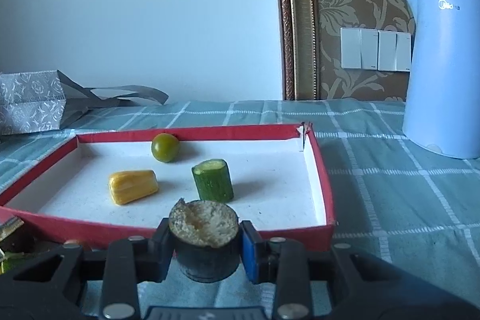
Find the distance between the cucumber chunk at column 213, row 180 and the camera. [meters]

Estimated at 0.261 m.

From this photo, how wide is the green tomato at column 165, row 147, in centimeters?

Roughly 3.5 cm.

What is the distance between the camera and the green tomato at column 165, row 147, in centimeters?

The depth is 34.8 cm.

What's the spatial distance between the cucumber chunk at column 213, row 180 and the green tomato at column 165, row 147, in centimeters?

10.6 cm

